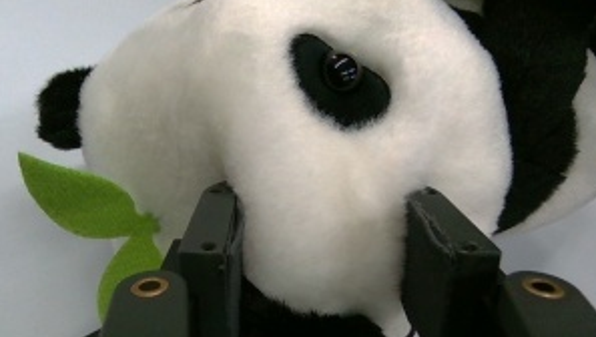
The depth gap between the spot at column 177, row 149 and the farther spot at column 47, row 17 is 12.1 centimeters.
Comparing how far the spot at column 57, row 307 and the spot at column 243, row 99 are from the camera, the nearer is the spot at column 243, row 99.
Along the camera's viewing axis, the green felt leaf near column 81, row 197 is 11.5 centimeters out.
